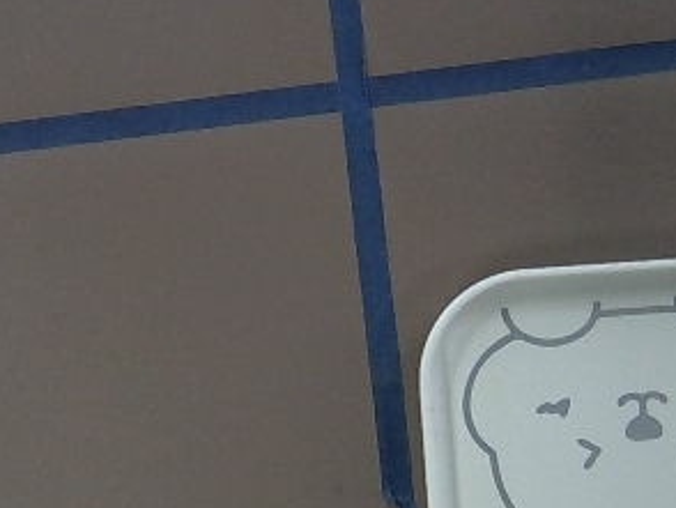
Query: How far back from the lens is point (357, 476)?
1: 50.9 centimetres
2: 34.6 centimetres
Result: 2
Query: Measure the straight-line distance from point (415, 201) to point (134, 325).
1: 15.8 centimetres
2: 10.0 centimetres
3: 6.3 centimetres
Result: 2
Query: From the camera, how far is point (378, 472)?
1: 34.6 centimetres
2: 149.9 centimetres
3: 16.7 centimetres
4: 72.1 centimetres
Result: 1
